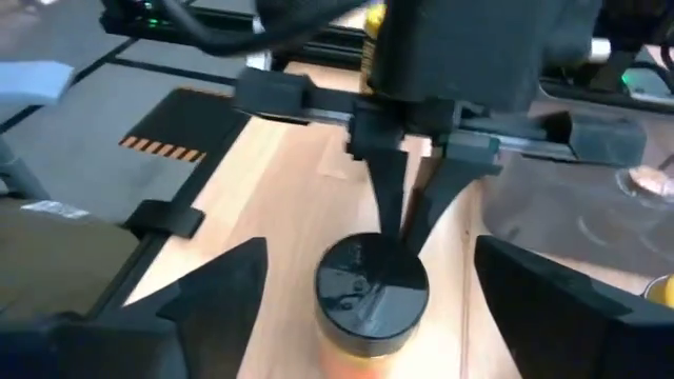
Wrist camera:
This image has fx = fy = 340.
1. How far would the fingers have to move in a straight line to touch the black-lidded jar near (371, 295)? Measure in millimeters. Digits only.
27
